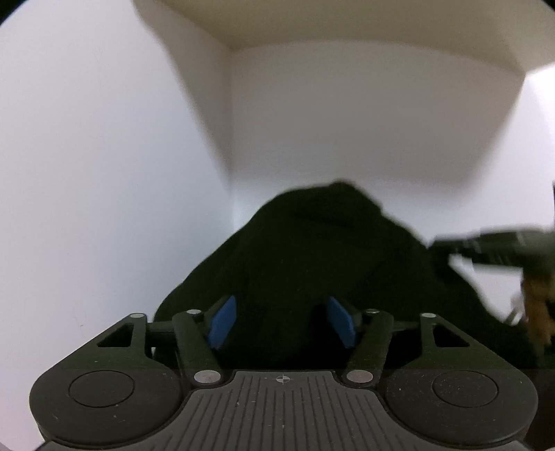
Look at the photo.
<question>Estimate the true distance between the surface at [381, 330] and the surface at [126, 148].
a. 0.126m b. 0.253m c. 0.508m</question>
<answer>b</answer>
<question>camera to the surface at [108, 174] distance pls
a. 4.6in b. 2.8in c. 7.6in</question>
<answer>c</answer>
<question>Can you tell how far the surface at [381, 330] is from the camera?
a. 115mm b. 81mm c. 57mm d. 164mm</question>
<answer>b</answer>
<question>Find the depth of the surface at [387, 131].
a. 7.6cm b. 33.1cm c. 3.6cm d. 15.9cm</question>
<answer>b</answer>
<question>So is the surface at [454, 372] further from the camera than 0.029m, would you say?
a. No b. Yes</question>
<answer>b</answer>
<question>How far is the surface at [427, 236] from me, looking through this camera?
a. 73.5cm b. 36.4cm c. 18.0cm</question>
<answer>b</answer>
